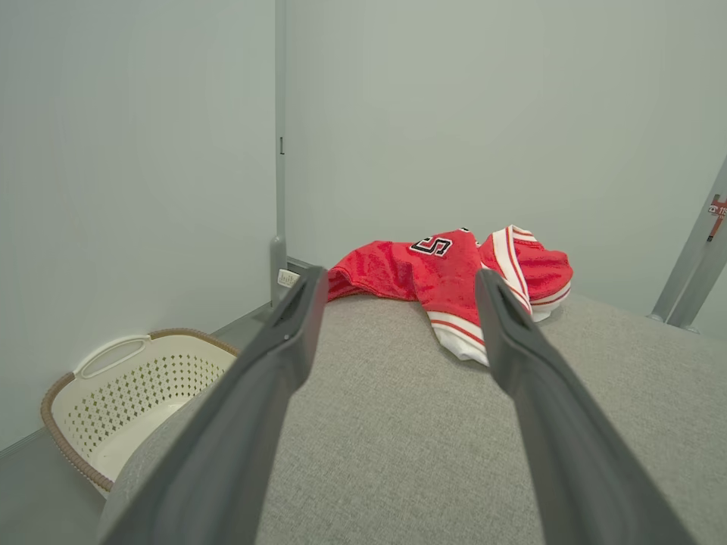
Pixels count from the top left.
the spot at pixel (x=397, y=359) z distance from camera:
35.1 centimetres.
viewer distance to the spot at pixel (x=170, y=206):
62.7 centimetres.
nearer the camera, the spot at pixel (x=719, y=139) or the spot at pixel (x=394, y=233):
The spot at pixel (x=719, y=139).
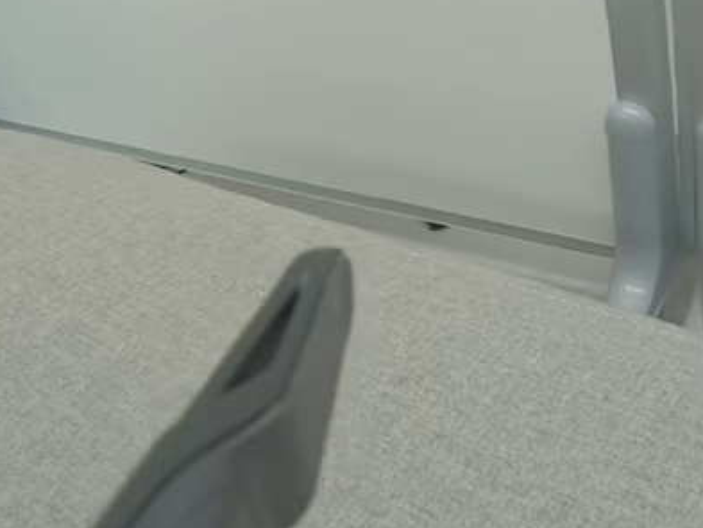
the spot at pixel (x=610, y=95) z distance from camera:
61.5 centimetres.
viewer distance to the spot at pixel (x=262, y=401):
8.7 centimetres.
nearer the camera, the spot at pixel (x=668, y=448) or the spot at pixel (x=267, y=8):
The spot at pixel (x=668, y=448).
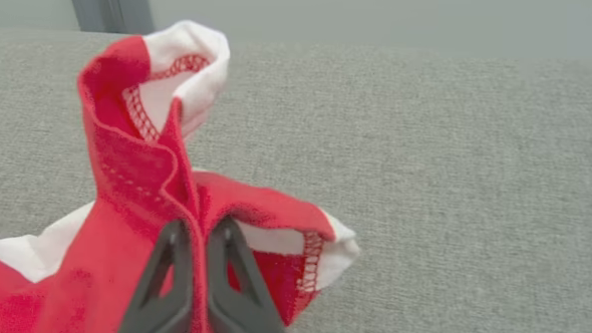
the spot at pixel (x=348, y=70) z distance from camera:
33.7 centimetres.
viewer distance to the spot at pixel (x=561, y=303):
23.9 centimetres.
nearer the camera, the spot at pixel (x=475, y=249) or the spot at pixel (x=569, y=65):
The spot at pixel (x=475, y=249).
